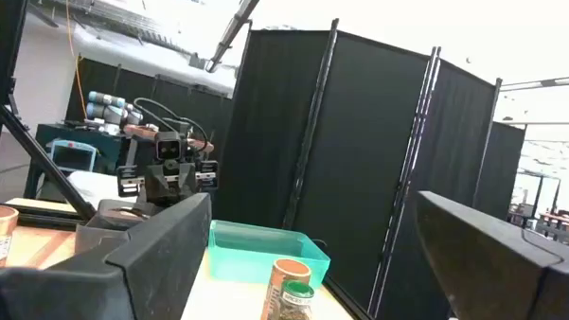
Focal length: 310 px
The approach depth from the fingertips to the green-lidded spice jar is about 0.20 m.
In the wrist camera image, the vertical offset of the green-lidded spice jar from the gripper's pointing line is 0.25 m down.
